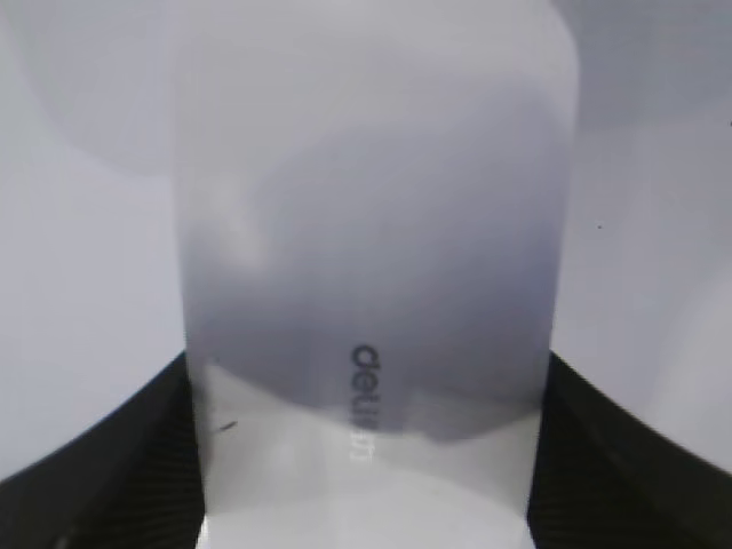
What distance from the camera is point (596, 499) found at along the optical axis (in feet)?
0.25

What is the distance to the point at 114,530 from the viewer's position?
68 millimetres

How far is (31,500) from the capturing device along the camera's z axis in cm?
6.5

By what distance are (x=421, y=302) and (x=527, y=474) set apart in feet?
0.13

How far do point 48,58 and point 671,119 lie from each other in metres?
0.25

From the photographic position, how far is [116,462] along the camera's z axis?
74mm

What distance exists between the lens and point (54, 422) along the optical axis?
0.23m

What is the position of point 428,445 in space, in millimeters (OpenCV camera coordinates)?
(10, 33, 97)

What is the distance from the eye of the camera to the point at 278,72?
0.08 metres

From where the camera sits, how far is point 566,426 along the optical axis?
87mm

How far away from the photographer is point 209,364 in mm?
100

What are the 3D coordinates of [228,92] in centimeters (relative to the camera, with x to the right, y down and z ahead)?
(-2.1, -2.4, 8.2)

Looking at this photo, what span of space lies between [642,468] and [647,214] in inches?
8.13

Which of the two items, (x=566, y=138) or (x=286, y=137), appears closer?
(x=286, y=137)

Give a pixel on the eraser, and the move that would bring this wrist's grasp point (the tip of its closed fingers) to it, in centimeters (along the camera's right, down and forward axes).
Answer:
(372, 286), offset (0.2, -2.0, -3.3)

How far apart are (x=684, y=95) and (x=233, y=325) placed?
0.757 ft

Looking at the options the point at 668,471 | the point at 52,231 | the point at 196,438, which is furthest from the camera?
the point at 52,231

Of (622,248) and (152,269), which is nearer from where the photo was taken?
(152,269)
